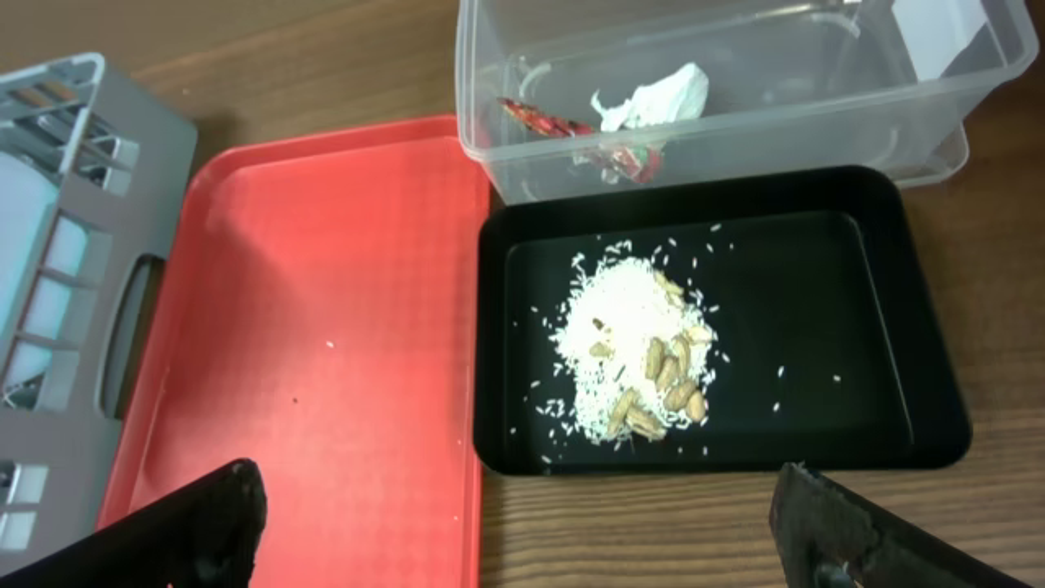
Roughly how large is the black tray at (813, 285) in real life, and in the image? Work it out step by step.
Physical size ≈ 27.3 cm
Opposite edges: (478, 325), (932, 317)
Size in the image = √((932 - 478)² + (325 - 317)²) = 454 px
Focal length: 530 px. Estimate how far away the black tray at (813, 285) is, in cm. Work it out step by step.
Depth = focal length × physical size / size in the image = 530 × 27.3 / 454 = 31.9 cm
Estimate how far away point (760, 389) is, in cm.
33.7
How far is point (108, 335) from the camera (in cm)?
43.1
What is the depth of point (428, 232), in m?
0.439
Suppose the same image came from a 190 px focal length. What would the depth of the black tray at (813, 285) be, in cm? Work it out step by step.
Depth = focal length × physical size / size in the image = 190 × 27.3 / 454 = 11.4 cm
